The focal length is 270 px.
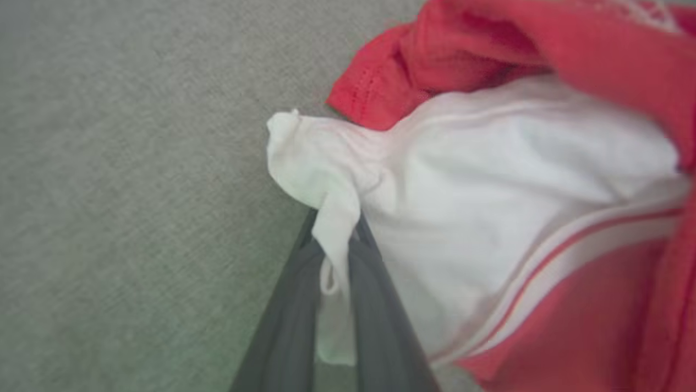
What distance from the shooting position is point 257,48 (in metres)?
0.124

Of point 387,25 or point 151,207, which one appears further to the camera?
point 387,25

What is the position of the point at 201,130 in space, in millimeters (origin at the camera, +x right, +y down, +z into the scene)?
(-63, -28, 112)

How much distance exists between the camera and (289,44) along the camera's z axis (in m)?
0.127

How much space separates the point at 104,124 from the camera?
10.7cm

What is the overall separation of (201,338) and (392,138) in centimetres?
10.6

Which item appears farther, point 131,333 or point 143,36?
point 143,36

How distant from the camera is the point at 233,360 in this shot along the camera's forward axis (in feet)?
0.326

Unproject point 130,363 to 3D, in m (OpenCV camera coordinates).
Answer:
(-0.078, 0.060, 0.093)

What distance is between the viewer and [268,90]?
12.1 cm

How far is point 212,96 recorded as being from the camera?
0.116 metres

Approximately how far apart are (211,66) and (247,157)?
0.048 meters

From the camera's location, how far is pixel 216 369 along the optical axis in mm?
98

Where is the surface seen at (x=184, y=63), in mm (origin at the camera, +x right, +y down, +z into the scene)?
(-75, -60, 117)

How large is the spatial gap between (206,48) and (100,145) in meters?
0.062

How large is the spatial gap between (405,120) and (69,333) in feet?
0.495

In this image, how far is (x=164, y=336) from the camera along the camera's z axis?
97 millimetres

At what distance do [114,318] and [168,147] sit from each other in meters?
0.068

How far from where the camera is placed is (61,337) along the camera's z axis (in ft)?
0.298

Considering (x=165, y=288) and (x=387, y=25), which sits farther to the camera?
(x=387, y=25)
